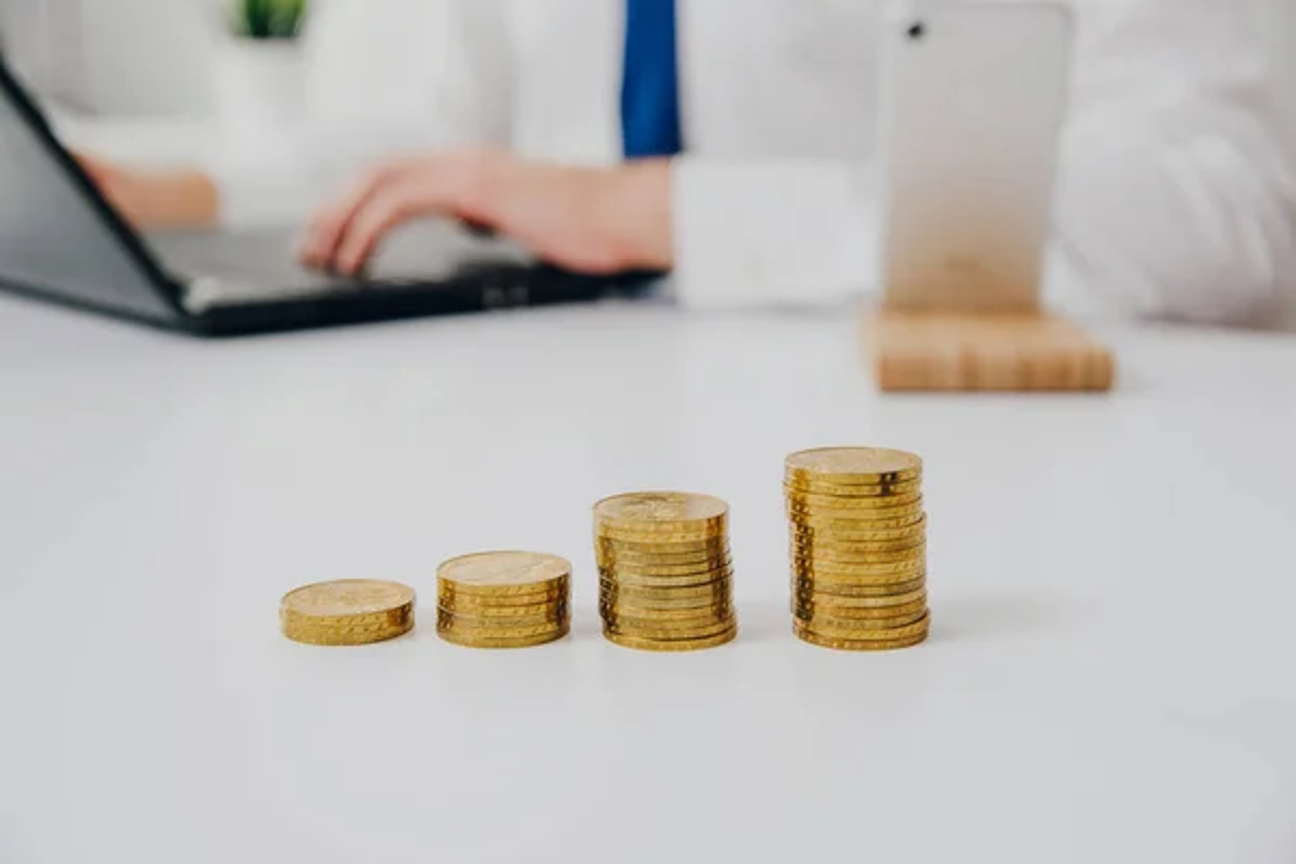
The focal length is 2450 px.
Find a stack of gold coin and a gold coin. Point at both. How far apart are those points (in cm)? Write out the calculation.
Stack of gold coin: pixel (858, 547), depth ≈ 43.3 cm
Gold coin: pixel (858, 642), depth ≈ 43.2 cm
Gap across the image ≈ 1.7 cm
Depth gap = 43.3 - 43.2 = 0.1 cm
Total distance = √(gap across the image² + depth gap²) = √(1.7² + 0.1²) = 1.7 cm
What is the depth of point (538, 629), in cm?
43.6
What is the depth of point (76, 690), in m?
0.421
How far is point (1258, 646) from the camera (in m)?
0.431
